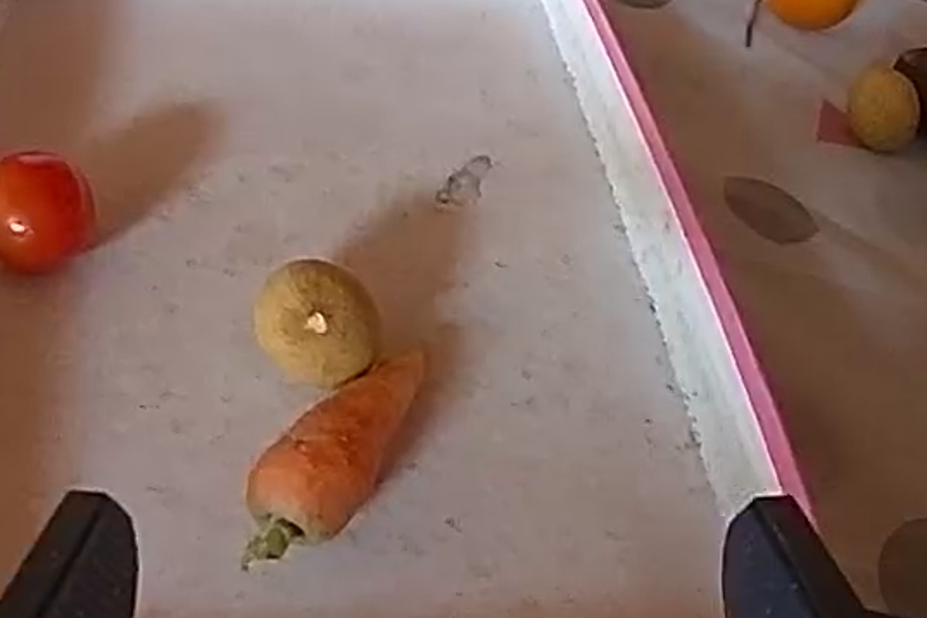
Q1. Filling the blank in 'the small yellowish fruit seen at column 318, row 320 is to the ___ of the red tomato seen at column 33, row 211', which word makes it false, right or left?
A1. left

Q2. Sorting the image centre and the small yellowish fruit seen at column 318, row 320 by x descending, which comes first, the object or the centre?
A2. the centre

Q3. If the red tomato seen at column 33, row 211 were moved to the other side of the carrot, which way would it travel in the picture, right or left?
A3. right

